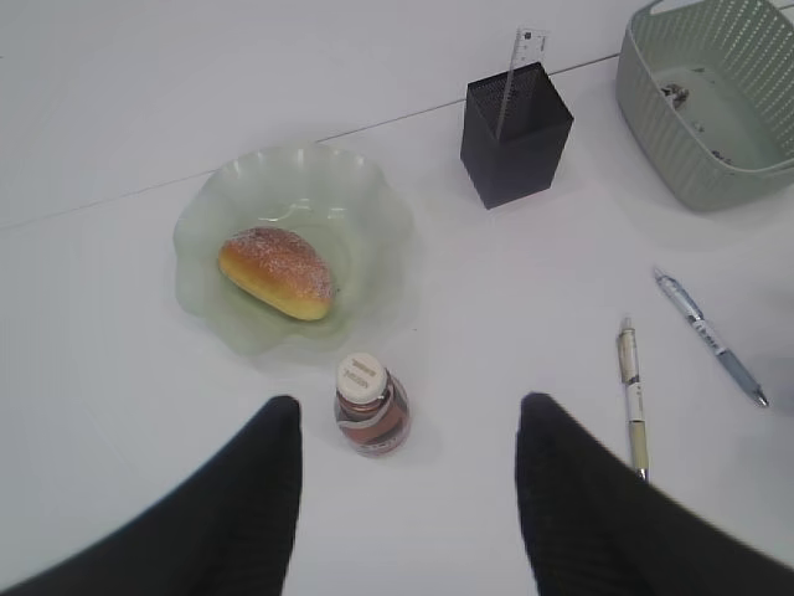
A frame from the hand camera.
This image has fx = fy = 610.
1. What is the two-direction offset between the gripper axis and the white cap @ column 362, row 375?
left by 2.6 cm, down by 12.2 cm
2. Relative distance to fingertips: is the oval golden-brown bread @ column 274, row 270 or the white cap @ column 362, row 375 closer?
the white cap
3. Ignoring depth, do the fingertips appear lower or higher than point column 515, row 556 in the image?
higher
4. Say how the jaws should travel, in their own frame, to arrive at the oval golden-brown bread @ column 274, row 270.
left by 11.2 cm, down by 11.2 cm, forward by 39.7 cm
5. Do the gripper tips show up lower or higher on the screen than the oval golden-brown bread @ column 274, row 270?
lower
